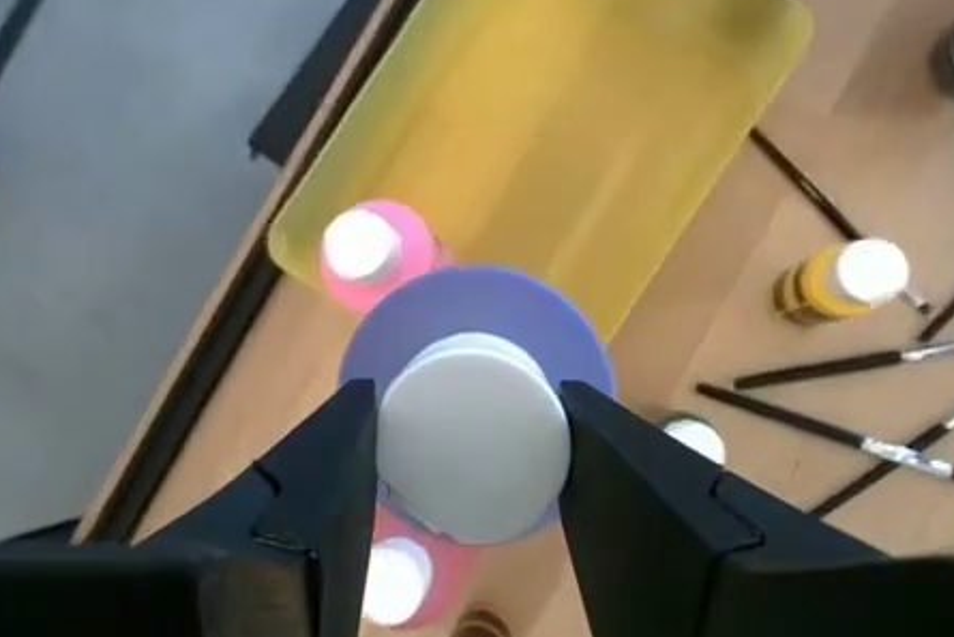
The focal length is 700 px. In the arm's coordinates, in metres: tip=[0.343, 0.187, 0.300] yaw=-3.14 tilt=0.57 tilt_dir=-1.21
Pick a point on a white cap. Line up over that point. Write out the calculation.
White cap: at (470, 430)
Where the gripper would land: (460, 411)
Error right in the image ≈ 0.003 m
Error up in the image ≈ -0.003 m
Image right, in the arm's axes = (cos(yaw), sin(yaw)) = (cos(-3.14), sin(-3.14)) = (-1.000, -0.002)
Image up, in the arm's axes = (-sin(yaw), cos(yaw)) = (0.002, -1.000)
Move = error right × image right + error up × image up = 0.003 × (-1.000, -0.002) + (-0.003) × (0.002, -1.000) = (-0.003, 0.003) m
Goal = tip + move = (0.343, 0.187) + (-0.003, 0.003) = (0.340, 0.190) m
Distance to move = √((-0.003)² + 0.003²) = 0.004 m
Lined up to begin with (within 0.02 m)? 0.004 < 0.02, so yes
